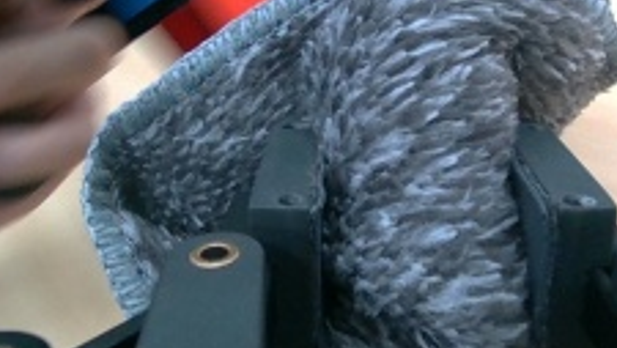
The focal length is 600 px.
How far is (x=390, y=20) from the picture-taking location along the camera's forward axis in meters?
0.09

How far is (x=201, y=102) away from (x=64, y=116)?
119mm

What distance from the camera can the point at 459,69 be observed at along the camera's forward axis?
0.279 feet

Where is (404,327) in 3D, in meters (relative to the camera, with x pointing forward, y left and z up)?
(0.081, -0.013, -0.020)

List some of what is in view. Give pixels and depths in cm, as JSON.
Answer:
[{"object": "cloth", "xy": [423, 124], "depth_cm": 8.5}]

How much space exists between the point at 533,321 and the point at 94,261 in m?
0.27

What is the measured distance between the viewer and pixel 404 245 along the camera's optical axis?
0.272ft

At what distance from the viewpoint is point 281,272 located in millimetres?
77

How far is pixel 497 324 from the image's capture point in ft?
0.26

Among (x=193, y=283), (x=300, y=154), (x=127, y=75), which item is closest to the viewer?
(x=193, y=283)

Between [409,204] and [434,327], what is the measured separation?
17 millimetres

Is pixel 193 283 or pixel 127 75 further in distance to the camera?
pixel 127 75

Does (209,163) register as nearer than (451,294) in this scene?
No

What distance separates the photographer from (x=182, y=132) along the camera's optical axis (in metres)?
0.10

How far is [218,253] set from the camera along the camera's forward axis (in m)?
0.07

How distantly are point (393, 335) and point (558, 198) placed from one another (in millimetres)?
29

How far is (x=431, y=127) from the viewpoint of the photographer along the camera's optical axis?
0.09 metres

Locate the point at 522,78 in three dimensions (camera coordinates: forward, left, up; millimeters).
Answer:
(94, -35, 16)
